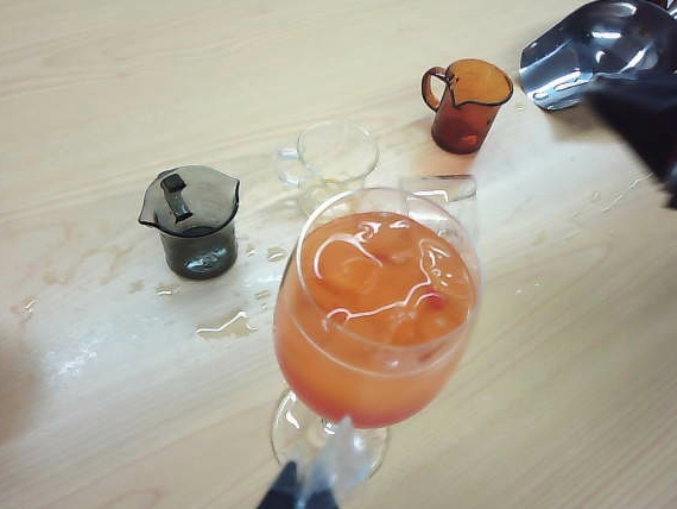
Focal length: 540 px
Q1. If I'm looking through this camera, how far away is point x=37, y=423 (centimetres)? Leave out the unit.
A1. 32.8

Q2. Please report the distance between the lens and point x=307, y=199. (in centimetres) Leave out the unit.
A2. 44.6

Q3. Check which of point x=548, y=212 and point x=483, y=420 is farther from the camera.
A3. point x=548, y=212

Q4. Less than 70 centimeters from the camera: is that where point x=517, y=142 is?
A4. yes

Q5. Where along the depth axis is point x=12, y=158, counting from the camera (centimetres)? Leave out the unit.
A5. 43.5

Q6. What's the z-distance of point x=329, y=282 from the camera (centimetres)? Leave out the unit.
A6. 17.3

